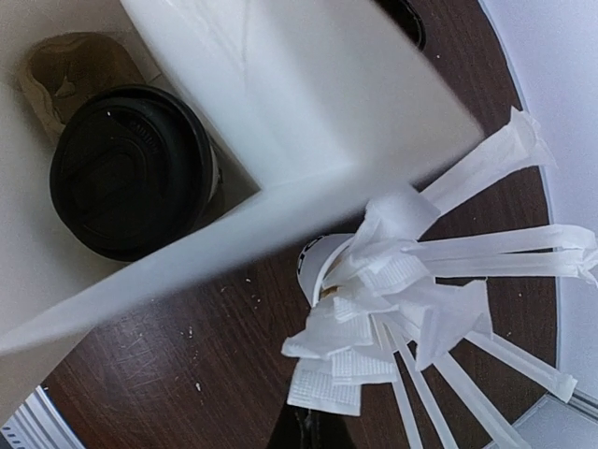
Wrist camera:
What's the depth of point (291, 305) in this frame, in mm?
about 295 mm

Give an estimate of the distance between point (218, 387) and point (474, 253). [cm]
about 26.4 cm

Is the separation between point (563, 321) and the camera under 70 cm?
yep

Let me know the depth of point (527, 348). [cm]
about 39.2 cm

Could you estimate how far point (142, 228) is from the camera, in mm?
about 131 mm

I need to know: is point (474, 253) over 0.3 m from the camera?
nope

